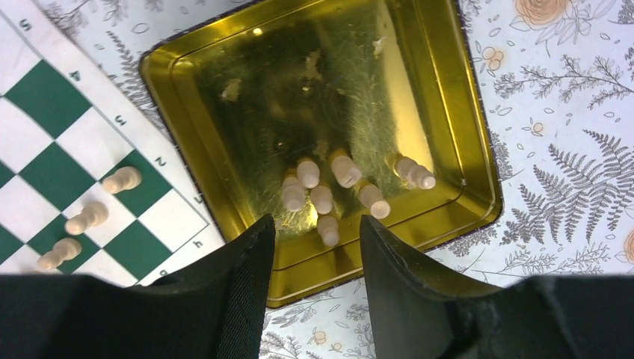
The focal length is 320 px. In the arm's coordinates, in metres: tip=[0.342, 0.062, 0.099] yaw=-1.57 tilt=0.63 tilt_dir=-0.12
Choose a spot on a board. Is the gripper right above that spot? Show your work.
Board: pixel (78, 134)
Going straight down, the gripper lands at: (311, 187)
Gap right in the image ≈ -0.157 m
Gap up in the image ≈ 0.035 m
Image right, in the arm's axes = (cos(yaw), sin(yaw)) = (cos(-1.57), sin(-1.57)) = (0.001, -1.000)
Image up, in the arm's axes = (-sin(yaw), cos(yaw)) = (1.000, 0.001)
Move = gap right × image right + gap up × image up = -0.157 × (0.001, -1.000) + 0.035 × (1.000, 0.001) = (0.035, 0.157) m
New position = tip + move = (0.342, 0.062) + (0.035, 0.157) = (0.377, 0.219) m
Distance to move = √(0.035² + 0.157²) = 0.161 m
Lined up (within 0.02 m)? 0.161 ≥ 0.02, so no
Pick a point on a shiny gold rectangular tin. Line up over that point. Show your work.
Shiny gold rectangular tin: pixel (306, 78)
Going straight down, the gripper lands at: (311, 187)
Gap right in the image ≈ 0.000 m
Gap up in the image ≈ 0.070 m
Image right, in the arm's axes = (cos(yaw), sin(yaw)) = (cos(-1.57), sin(-1.57)) = (0.001, -1.000)
Image up, in the arm's axes = (-sin(yaw), cos(yaw)) = (1.000, 0.001)
Move = gap right × image right + gap up × image up = 0.000 × (0.001, -1.000) + 0.070 × (1.000, 0.001) = (0.070, 0.000) m
New position = tip + move = (0.342, 0.062) + (0.070, 0.000) = (0.412, 0.062) m
Distance to move = √(0.070² + 0.000²) = 0.070 m
Lined up before moving (within 0.02 m)? 0.070 ≥ 0.02, so no
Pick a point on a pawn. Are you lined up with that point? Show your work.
Pawn: pixel (93, 216)
Going straight down, the gripper lands at: (311, 187)
Gap right in the image ≈ -0.151 m
Gap up in the image ≈ -0.021 m
Image right, in the arm's axes = (cos(yaw), sin(yaw)) = (cos(-1.57), sin(-1.57)) = (0.001, -1.000)
Image up, in the arm's axes = (-sin(yaw), cos(yaw)) = (1.000, 0.001)
Move = gap right × image right + gap up × image up = -0.151 × (0.001, -1.000) + (-0.021) × (1.000, 0.001) = (-0.021, 0.151) m
New position = tip + move = (0.342, 0.062) + (-0.021, 0.151) = (0.321, 0.213) m
Distance to move = √((-0.021)² + 0.151²) = 0.152 m
Lined up (within 0.02 m)? 0.152 ≥ 0.02, so no
